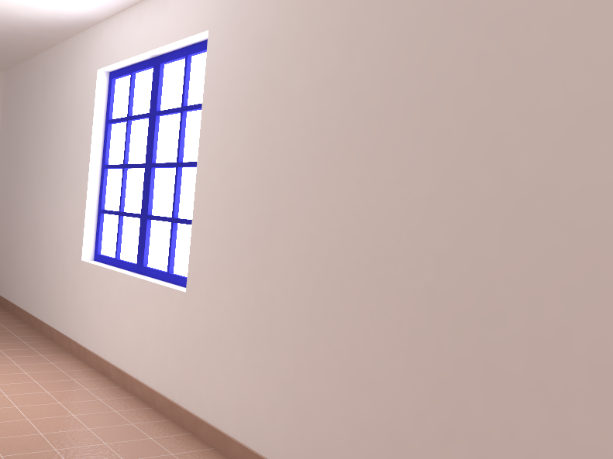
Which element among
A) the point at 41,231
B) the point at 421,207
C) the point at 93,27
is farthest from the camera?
the point at 41,231

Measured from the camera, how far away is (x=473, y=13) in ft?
7.40

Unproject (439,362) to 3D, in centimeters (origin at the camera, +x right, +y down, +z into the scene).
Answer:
(43, 44, 228)

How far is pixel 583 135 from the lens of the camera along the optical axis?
1.92 meters

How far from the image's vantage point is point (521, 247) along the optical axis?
6.74 ft

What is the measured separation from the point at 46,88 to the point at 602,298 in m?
5.51

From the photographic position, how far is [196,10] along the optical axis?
3838 millimetres

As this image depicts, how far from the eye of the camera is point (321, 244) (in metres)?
2.81

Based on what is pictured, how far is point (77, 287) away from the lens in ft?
16.9

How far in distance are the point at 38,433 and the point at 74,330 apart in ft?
6.18

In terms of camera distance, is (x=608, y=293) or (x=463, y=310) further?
(x=463, y=310)

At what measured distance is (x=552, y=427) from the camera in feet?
6.36

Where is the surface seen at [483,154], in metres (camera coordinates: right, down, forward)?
(0.56, -0.24, 2.19)

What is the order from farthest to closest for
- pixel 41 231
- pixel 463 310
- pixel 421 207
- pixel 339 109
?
pixel 41 231 > pixel 339 109 > pixel 421 207 > pixel 463 310

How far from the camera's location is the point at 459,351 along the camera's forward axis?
2.21 meters

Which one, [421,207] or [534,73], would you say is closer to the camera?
[534,73]

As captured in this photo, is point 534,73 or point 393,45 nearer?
point 534,73

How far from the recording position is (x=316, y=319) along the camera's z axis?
2806 millimetres

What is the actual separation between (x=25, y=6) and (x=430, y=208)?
148 inches

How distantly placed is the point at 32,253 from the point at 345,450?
447cm

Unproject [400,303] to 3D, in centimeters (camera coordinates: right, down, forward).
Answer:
(33, 26, 243)

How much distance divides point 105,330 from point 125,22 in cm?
212

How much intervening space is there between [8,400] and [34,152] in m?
3.14
